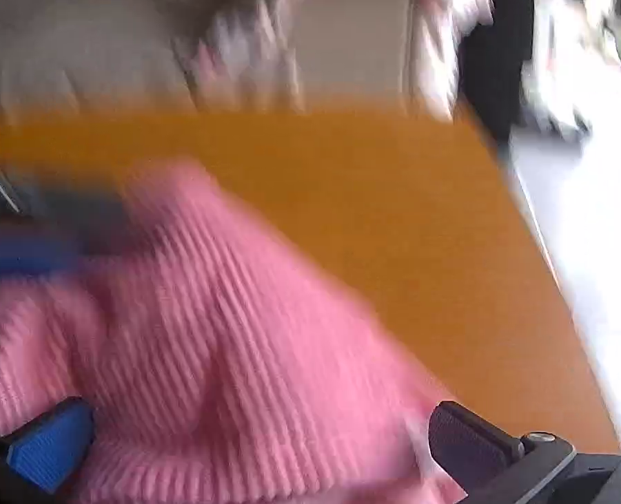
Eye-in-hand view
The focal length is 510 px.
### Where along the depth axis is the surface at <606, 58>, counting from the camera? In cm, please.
277.2cm.

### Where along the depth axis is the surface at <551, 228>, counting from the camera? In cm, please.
130.6cm.

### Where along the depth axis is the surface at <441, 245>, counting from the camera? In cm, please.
32.9cm.

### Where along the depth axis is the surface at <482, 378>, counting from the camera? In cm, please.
24.2cm.

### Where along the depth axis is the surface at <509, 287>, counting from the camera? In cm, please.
29.5cm.

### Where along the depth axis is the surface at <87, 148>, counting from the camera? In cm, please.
46.7cm.

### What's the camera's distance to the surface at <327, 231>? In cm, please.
34.2cm.

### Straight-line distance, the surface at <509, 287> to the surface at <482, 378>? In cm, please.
7.6cm.

